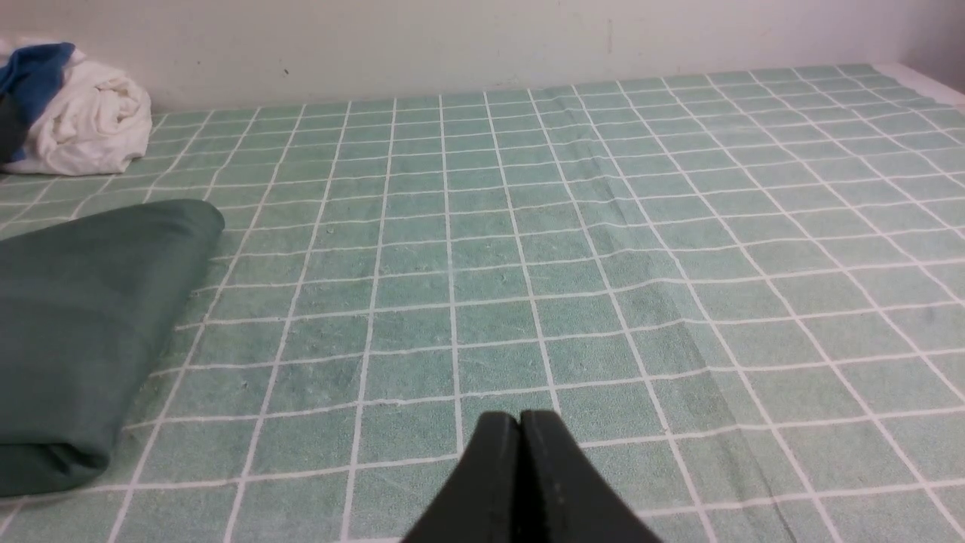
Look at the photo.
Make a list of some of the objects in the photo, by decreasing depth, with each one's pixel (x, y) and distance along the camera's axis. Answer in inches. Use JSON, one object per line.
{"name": "white cloth", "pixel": [99, 121], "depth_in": 25.5}
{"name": "blue cloth", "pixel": [32, 75], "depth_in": 25.4}
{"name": "dark green cushion", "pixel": [90, 305], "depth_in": 14.1}

